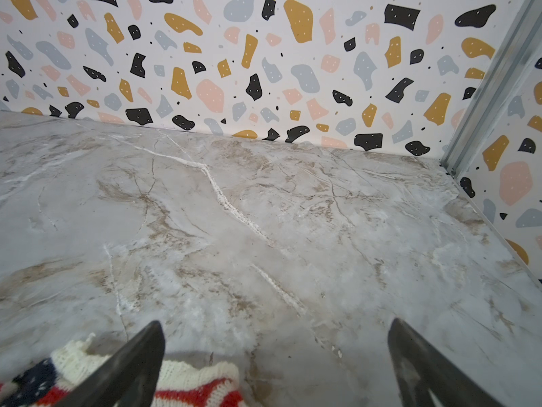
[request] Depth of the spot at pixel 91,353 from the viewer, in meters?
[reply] 0.175 m
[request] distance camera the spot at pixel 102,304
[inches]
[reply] 7.9 in
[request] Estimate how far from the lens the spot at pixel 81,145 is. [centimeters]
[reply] 40.4 cm
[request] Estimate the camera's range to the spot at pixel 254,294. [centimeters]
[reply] 21.3 cm
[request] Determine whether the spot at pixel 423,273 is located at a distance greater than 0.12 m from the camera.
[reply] Yes
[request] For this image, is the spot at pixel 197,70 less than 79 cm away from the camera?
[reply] Yes
